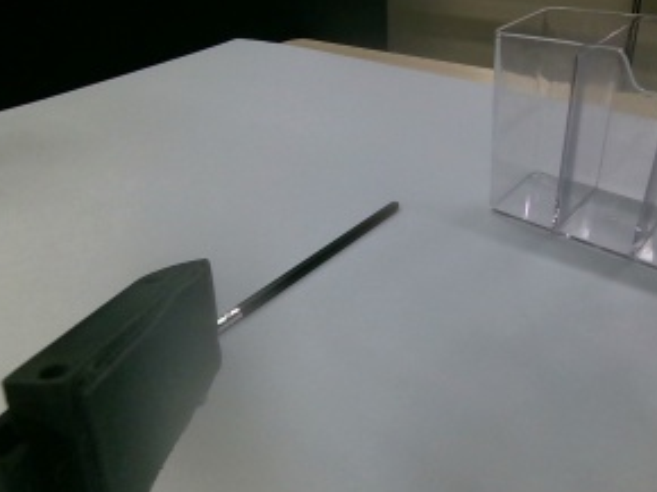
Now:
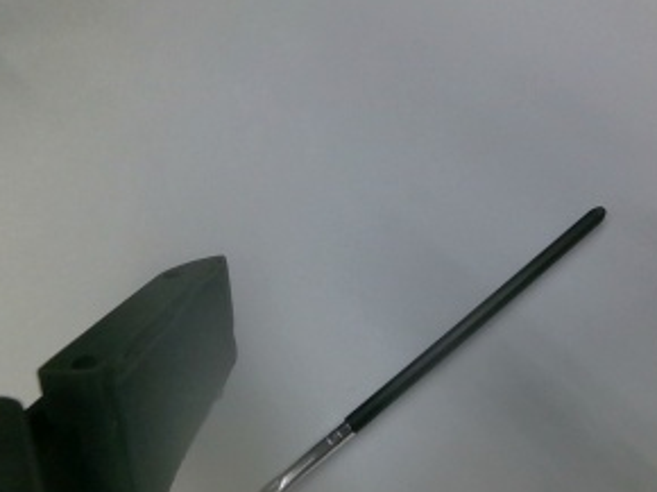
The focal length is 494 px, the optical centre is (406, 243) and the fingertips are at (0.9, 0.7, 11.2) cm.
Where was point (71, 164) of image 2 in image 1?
[35, 226]
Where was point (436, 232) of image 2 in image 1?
[295, 225]
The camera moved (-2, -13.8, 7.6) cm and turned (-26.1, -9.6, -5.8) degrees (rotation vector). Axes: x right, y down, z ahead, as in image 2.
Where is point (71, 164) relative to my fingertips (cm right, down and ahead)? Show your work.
Same point in image 1: (35, 226)
Lens distortion: small
With the camera's turn undone = (35, 226) rotated by (26.1, 9.6, 5.8) degrees = (126, -42)
Shift in y = -42 − 164 = -206 px
Pixels from centre = -42 − 243 = -285 px
Depth = (focal length × move down − pixels from centre × move ahead) ÷ shift = (494 × (-13.8) − (-285) × 7.6) ÷ (-206) = (-6817.2 − (-2166)) ÷ (-206) = -4651.2 ÷ (-206) = 22.6 cm
Right of the camera ≈ -15.5 cm
Down from the camera ≈ -3.7 cm
From the fingertips = (right, down, depth) − fingertips = (-15.5, -3.7, 22.6) − (0.9, 0.7, 11.2) = (-16.4, -4.4, 11.4) cm
Between the fingers? no
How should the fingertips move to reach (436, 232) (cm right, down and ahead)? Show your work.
Same point in image 1: (295, 225)
Lens distortion: small
With the camera's turn undone = (295, 225) rotated by (26.1, 9.6, 5.8) degrees = (387, -27)
Shift in y = -27 − 232 = -259 px
Pixels from centre = -27 − 243 = -270 px
Depth = (focal length × move down − pixels from centre × move ahead) ÷ shift = (494 × (-13.8) − (-270) × 7.6) ÷ (-259) = (-6817.2 − (-2052)) ÷ (-259) = -4765.2 ÷ (-259) = 18.4 cm
Right of the camera = (x − centre x) × depth ÷ focal length = (436 − 406) × 18.4 ÷ 494 = 1.1 cm
Down from the camera = (y − centre y) × depth ÷ focal length = (232 − 243) × 18.4 ÷ 494 = -0.4 cm
From the fingertips = (right, down, depth) − fingertips = (1.1, -0.4, 18.4) − (0.9, 0.7, 11.2) = (0.2, -1.1, 7.2) cm
Between the fingers? no
